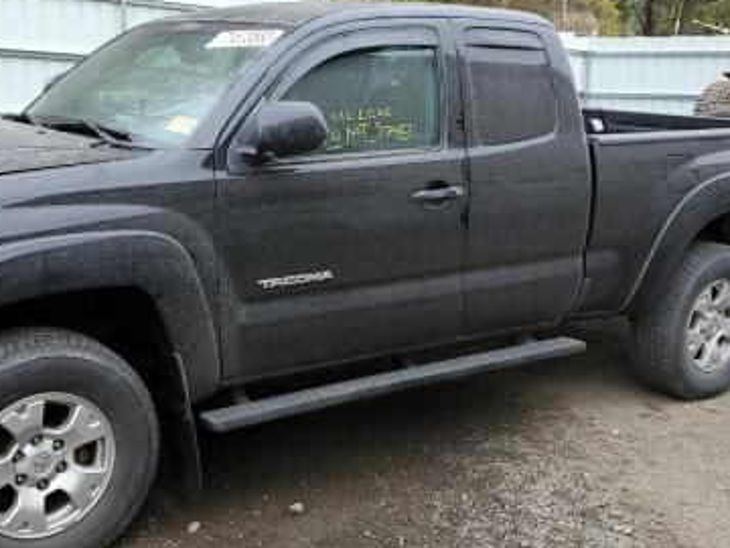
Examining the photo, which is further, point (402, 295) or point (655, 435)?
point (655, 435)

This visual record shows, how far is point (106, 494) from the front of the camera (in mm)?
3559

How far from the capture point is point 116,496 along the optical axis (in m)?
3.58

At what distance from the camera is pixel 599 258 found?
198 inches

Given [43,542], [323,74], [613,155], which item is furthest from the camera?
[613,155]

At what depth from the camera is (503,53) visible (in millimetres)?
4740

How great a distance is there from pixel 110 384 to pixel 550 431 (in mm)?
2430

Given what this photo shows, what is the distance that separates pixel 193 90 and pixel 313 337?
1.05 m

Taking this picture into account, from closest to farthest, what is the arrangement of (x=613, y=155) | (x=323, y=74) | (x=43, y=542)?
(x=43, y=542) → (x=323, y=74) → (x=613, y=155)

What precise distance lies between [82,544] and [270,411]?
2.70ft

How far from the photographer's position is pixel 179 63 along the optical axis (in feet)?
13.9

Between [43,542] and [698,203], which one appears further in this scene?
[698,203]

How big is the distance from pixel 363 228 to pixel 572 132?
4.29 feet

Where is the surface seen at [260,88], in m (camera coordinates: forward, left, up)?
(3.89, 0.39, 0.69)

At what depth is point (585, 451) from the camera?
16.1 ft

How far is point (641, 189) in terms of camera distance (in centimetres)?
516

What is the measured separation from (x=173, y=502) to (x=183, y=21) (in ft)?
6.84

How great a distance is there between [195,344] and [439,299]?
1161mm

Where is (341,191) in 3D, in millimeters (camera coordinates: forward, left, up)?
(4006, 90, 311)

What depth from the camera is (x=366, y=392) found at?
164 inches

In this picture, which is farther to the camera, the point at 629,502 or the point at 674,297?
the point at 674,297

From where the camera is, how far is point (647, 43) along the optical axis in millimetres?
19023

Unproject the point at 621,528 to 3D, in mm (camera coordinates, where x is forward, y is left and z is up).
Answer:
(4140, -990, -986)
